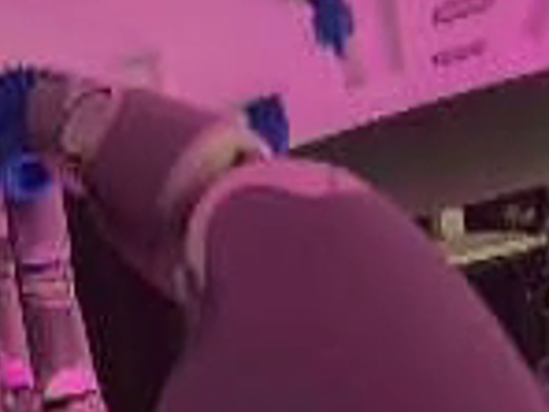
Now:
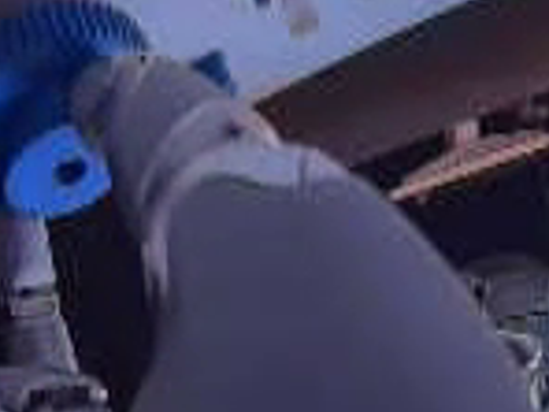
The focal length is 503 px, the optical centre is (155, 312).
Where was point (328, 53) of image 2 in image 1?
[366, 111]
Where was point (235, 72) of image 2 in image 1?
[290, 114]
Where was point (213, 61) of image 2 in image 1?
[270, 104]
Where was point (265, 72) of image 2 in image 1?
[306, 122]
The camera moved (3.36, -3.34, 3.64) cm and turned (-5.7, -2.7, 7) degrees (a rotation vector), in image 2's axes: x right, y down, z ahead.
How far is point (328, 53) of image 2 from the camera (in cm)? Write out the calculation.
Match in image 1: (366, 111)
Lens distortion: too large to triangulate
Depth by eye ≈ 20.7 cm
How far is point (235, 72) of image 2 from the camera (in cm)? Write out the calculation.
Match in image 1: (290, 114)
Lens distortion: too large to triangulate
Depth by eye ≈ 20.1 cm
